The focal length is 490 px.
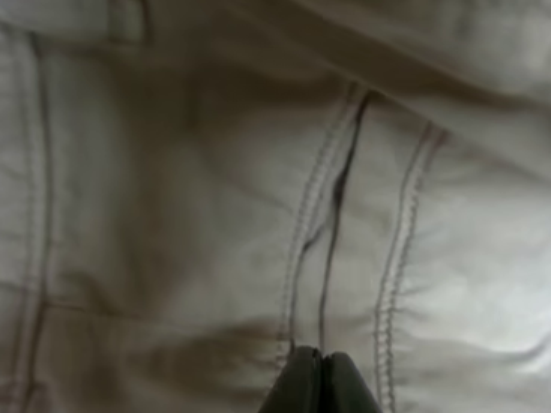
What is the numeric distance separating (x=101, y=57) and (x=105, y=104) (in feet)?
0.044

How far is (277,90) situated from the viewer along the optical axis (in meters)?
0.147

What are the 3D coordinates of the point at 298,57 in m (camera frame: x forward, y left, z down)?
(0.149, -0.007, -0.045)

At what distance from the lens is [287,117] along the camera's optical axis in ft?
0.480

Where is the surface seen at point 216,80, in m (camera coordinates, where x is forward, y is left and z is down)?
(0.148, 0.017, -0.038)

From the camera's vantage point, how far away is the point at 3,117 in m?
0.144

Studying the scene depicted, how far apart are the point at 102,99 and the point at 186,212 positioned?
4.1 cm

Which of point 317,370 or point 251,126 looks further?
point 251,126

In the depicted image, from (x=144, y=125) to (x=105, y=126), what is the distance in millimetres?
11

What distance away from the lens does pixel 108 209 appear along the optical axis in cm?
14.8

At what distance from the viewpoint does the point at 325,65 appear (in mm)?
148

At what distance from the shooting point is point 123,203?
14.8cm

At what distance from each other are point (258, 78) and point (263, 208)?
0.039 metres

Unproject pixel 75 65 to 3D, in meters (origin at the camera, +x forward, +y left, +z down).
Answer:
(0.146, 0.057, -0.041)

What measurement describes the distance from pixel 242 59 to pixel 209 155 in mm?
31

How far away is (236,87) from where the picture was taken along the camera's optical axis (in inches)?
5.81

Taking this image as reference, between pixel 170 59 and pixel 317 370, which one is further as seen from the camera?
pixel 170 59

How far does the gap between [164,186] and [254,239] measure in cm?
3.1

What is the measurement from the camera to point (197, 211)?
0.481 feet

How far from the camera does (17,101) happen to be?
14.4cm
